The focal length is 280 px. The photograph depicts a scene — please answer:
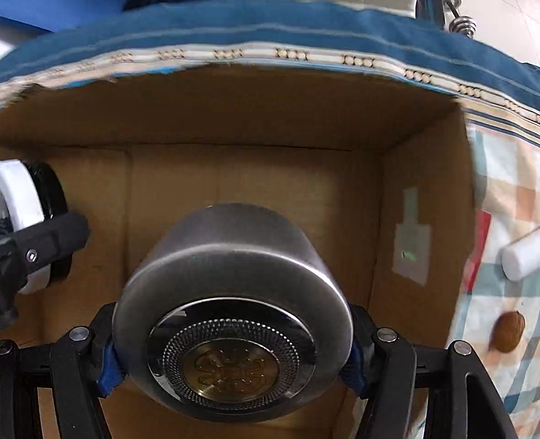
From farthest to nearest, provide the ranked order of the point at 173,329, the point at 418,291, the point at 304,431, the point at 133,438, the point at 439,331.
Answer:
1. the point at 304,431
2. the point at 133,438
3. the point at 418,291
4. the point at 439,331
5. the point at 173,329

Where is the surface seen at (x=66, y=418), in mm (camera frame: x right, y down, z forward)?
(-41, 44, 37)

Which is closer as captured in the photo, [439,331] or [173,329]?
[173,329]

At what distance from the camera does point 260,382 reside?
0.073 metres

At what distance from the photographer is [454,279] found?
0.092 m

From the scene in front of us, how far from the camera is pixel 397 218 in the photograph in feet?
0.478

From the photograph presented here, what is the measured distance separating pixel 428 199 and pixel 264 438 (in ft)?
0.798

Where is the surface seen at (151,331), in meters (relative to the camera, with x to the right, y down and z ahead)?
(-0.031, 0.031, 0.067)

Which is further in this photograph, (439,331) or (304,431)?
(304,431)

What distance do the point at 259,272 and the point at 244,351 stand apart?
0.076 ft

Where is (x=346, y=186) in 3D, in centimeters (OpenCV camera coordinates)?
(4.9, -2.0, 17.2)

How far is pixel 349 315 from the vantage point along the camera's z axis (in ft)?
0.240

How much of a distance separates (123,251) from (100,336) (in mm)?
140

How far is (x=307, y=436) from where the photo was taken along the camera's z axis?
20.9 cm

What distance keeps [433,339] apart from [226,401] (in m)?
0.090

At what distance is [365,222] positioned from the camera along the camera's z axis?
17.1cm

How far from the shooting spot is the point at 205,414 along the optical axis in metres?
0.078

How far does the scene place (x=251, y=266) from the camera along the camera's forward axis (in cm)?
6.5

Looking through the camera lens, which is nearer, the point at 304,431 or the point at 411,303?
the point at 411,303

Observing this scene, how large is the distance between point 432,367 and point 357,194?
12.0cm

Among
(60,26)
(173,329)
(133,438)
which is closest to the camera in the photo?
(173,329)

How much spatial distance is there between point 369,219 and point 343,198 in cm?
2.1

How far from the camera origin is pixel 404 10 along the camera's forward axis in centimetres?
46.5
